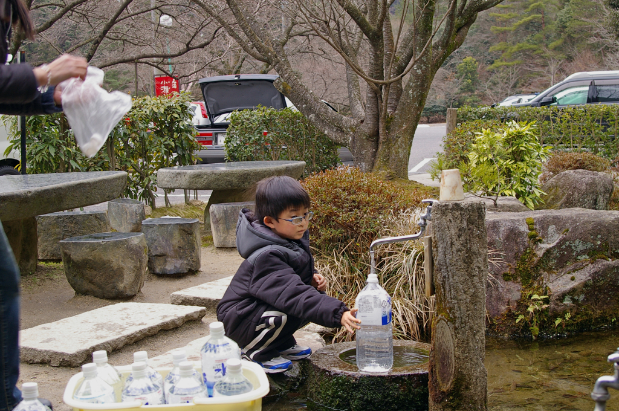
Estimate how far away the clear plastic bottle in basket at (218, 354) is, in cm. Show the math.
Endpoints: (219, 321), (209, 396)
Physical size ≈ 27.9 cm
Apparent size = sqrt((219 - 209)^2 + (396 - 321)^2) = 76 px
Focal length ≈ 540 px
Distance from the camera = focal length * physical size / apparent size = 540 * 27.9 / 76 = 198.2 cm
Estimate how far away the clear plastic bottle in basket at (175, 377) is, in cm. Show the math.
Endpoints: (165, 400), (199, 374)
Physical size ≈ 15.1 cm
Apparent size = sqrt((199 - 165)^2 + (400 - 374)^2) = 43 px
Distance from the camera = focal length * physical size / apparent size = 540 * 15.1 / 43 = 189.6 cm
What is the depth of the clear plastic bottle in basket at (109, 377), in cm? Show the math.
Endpoints: (92, 352), (121, 397)
Physical size ≈ 18.5 cm
Apparent size = sqrt((121 - 92)^2 + (397 - 352)^2) = 54 px
Distance from the camera = focal length * physical size / apparent size = 540 * 18.5 / 54 = 185.0 cm
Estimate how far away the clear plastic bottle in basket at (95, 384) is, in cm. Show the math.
Endpoints: (73, 395), (114, 395)
Physical size ≈ 13.6 cm
Apparent size = 114 - 73 = 41 px
Distance from the camera = focal length * physical size / apparent size = 540 * 13.6 / 41 = 179.1 cm
